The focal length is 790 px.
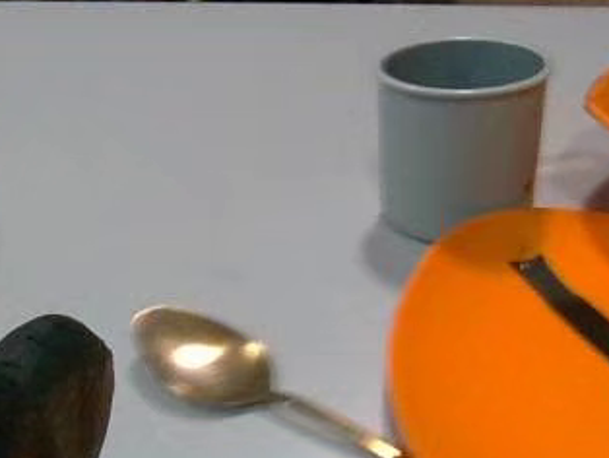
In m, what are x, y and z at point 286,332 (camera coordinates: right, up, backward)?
(-0.008, -0.044, -0.329)

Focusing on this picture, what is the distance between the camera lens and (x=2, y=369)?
0.261ft

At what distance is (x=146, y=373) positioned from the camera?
314 millimetres

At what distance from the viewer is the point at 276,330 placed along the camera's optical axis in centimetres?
33.1

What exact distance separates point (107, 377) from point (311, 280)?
263 mm

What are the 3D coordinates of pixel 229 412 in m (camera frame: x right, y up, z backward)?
(-0.028, -0.068, -0.289)

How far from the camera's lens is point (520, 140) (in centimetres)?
35.2

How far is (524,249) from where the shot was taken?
1.145ft

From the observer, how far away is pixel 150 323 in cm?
31.7

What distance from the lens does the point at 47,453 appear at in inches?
3.07

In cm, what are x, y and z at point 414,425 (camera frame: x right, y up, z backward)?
(3.6, -6.5, -25.4)

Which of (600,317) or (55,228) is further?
(55,228)

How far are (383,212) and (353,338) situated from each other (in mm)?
102

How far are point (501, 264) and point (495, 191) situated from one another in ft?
0.12

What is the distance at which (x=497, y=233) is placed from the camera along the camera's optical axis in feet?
1.15

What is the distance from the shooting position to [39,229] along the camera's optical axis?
0.43 meters

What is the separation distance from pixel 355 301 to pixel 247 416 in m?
0.08

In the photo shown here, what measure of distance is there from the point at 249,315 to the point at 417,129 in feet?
0.36

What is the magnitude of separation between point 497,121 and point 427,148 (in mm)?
33

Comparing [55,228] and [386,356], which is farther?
[55,228]
